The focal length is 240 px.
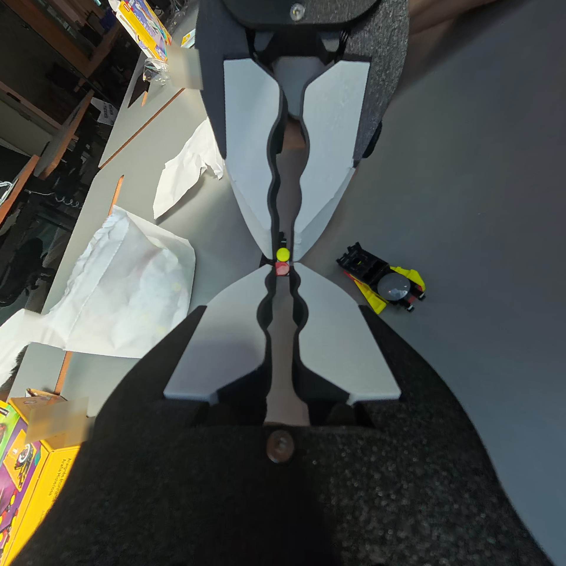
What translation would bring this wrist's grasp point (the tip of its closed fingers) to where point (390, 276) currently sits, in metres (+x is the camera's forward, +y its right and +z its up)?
(-0.016, 0.059, -0.005)

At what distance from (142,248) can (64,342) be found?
8.3 cm

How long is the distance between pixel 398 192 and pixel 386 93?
0.236ft

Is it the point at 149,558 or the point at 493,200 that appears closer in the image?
the point at 149,558

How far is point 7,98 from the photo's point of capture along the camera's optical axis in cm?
376.8

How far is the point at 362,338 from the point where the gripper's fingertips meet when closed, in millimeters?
75

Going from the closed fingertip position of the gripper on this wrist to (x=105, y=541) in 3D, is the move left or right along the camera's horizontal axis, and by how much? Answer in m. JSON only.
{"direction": "left", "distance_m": 0.028}

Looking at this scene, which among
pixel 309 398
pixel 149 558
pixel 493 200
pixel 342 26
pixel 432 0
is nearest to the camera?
pixel 149 558

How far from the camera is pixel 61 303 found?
15.6 centimetres

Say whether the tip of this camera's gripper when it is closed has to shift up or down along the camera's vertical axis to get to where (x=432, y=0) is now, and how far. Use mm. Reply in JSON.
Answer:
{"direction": "up", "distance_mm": 189}

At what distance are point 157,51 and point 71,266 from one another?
28.06 inches

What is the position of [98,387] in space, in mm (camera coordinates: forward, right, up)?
(255, -198, -113)

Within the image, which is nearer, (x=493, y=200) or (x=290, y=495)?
(x=290, y=495)

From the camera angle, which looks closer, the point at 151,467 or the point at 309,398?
the point at 151,467

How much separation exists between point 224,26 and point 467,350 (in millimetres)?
183

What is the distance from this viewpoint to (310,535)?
0.128 ft

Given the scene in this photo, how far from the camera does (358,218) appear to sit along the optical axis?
0.17 metres

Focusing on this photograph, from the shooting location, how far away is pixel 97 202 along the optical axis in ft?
1.78

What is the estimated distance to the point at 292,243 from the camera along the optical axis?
0.13 meters

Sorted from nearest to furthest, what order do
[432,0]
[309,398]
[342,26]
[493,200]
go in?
[309,398], [342,26], [493,200], [432,0]

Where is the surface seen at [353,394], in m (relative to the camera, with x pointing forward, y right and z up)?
(0.063, 0.019, -0.030)

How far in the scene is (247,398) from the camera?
0.235 ft

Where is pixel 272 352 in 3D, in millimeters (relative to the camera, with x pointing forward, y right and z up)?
(162, -7, -47)

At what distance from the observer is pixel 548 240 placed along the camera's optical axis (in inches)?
4.45

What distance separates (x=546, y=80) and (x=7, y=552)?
1.458 ft

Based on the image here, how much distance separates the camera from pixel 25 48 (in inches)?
163.54

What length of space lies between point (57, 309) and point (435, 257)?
0.24 m
